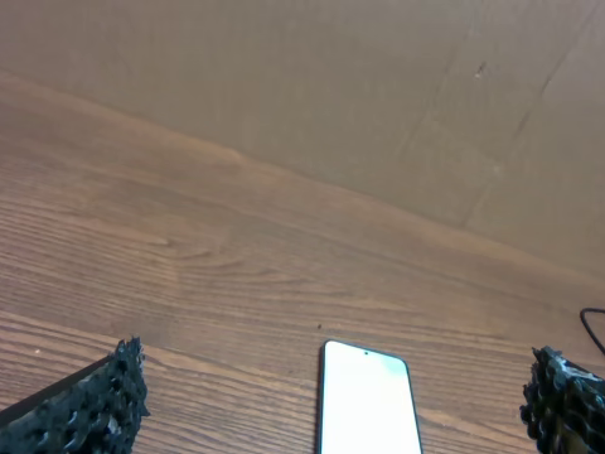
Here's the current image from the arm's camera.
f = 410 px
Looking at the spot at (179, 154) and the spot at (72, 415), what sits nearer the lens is the spot at (72, 415).
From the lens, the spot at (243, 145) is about 0.60 meters away.
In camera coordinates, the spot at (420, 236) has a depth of 0.57 meters.
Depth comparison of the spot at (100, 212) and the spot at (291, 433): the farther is the spot at (100, 212).
